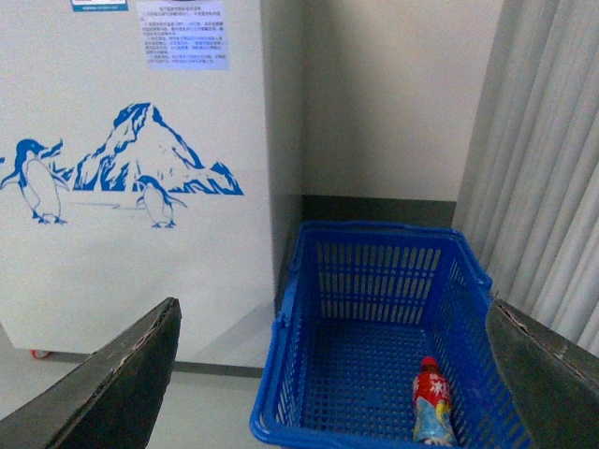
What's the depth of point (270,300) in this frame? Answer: 61.1 centimetres.
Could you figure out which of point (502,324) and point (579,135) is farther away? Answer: Point (579,135).
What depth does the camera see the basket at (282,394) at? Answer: 50.0 centimetres.
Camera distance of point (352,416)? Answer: 66.1 centimetres.
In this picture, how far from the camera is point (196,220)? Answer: 53.8 centimetres.
